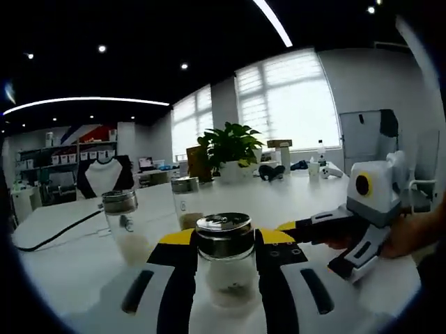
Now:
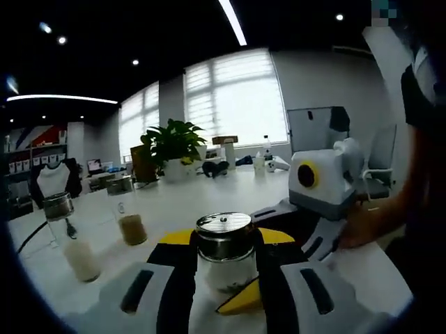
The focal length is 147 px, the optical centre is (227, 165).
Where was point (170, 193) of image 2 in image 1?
[226, 194]
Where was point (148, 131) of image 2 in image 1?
[205, 133]
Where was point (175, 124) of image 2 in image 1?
[233, 127]
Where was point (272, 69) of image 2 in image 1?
[321, 70]
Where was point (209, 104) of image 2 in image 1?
[262, 107]
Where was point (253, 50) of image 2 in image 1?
[300, 51]
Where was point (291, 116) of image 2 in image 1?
[343, 120]
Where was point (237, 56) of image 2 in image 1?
[285, 58]
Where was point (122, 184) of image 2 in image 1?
[189, 184]
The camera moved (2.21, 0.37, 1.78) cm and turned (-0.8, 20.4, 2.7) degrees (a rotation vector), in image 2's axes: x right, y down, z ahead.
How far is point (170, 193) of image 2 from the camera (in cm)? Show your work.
In image 1: (226, 194)
Lens distortion: too large to triangulate
Estimated depth ~ 54.8 cm
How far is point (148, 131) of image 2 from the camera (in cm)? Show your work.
In image 1: (205, 133)
Lens distortion: too large to triangulate
Estimated depth ~ 73.5 cm
